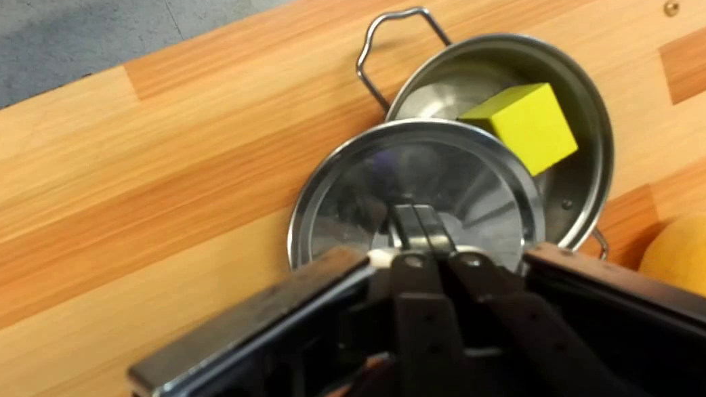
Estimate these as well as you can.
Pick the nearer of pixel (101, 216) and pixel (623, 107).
Pixel (101, 216)
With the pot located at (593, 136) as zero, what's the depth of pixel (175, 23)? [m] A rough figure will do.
0.52 meters
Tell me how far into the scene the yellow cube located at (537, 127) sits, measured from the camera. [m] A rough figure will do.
0.19 meters
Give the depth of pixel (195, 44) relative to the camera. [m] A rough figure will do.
0.19 meters
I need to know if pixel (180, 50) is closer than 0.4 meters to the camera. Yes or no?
Yes
